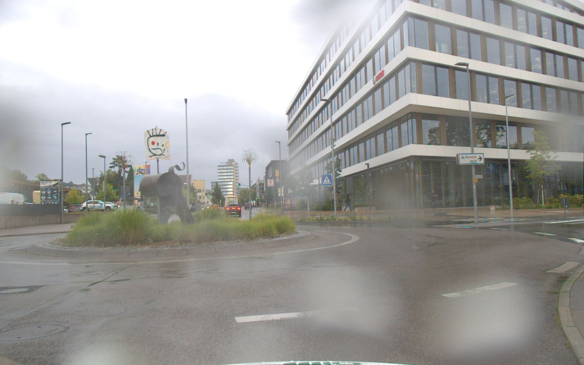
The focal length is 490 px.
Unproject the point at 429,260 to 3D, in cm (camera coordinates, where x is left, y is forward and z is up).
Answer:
(-283, 1047, -165)

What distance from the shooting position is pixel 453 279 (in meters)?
8.08

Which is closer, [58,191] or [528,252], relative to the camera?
[528,252]

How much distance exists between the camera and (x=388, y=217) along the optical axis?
1276 inches

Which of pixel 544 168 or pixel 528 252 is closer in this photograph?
pixel 528 252

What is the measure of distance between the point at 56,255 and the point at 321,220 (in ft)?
70.0

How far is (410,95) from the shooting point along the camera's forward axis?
4565 cm

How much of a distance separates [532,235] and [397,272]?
371 inches

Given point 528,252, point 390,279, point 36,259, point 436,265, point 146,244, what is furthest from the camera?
point 146,244

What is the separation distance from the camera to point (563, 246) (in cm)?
1230

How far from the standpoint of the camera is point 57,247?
1483 centimetres

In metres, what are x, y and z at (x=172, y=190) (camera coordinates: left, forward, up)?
(4.69, 18.51, -0.41)

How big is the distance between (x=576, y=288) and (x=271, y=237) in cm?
995

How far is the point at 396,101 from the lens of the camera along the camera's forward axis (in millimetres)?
48956

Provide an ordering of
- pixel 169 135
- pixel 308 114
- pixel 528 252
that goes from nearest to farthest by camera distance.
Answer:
pixel 528 252 → pixel 169 135 → pixel 308 114

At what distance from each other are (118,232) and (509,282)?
11133 mm

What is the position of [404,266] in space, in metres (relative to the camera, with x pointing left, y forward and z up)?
(-2.13, 9.71, -1.65)

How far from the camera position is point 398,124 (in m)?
53.0

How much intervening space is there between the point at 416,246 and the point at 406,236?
3.86 metres

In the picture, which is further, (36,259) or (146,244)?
(146,244)

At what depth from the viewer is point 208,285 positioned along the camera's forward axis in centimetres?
810

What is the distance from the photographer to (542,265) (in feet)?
30.7

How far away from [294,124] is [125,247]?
20960 mm
